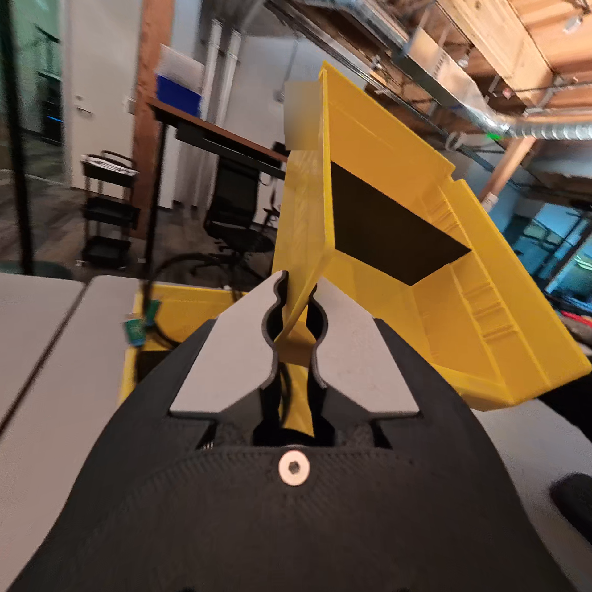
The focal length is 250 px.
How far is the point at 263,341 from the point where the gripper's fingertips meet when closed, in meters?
0.07

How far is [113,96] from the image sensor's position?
9.352ft

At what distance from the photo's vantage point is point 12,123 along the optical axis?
3.532 ft

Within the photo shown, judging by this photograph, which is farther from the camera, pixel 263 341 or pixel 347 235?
pixel 347 235

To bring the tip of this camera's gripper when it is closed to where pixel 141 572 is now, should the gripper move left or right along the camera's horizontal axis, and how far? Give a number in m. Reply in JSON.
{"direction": "left", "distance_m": 0.023}

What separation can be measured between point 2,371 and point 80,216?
9.585 ft

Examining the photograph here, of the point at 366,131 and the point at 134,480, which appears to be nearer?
the point at 134,480

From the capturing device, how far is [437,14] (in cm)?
295.3

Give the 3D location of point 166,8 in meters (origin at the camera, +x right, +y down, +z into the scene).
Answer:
(-0.930, -2.065, 1.785)

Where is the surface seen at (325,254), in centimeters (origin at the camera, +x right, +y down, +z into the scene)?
(1.2, -1.7, 10.0)

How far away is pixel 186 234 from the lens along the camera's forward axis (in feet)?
10.00

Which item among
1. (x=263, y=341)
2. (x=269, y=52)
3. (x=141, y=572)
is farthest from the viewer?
(x=269, y=52)

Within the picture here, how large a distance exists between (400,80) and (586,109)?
236.1 cm

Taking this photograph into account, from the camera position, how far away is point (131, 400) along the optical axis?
0.07m

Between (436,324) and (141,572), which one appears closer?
(141,572)

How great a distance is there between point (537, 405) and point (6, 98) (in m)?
2.24

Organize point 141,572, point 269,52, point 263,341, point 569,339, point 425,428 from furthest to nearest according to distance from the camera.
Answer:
point 269,52 → point 569,339 → point 263,341 → point 425,428 → point 141,572

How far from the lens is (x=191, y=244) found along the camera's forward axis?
9.295 ft

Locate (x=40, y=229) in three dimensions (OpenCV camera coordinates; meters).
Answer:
(-2.056, -0.538, 2.002)

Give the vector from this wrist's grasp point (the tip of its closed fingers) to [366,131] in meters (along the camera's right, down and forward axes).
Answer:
(0.082, -0.176, 0.138)

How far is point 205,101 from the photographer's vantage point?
137.25 inches

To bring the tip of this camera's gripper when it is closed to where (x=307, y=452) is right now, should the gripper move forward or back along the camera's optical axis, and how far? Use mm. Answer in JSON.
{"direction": "back", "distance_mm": 100}

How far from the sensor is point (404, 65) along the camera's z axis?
9.763 feet

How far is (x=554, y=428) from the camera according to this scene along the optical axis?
64.2cm

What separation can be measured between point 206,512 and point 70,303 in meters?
0.58

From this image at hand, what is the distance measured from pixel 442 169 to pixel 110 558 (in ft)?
1.34

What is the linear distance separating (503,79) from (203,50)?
3894mm
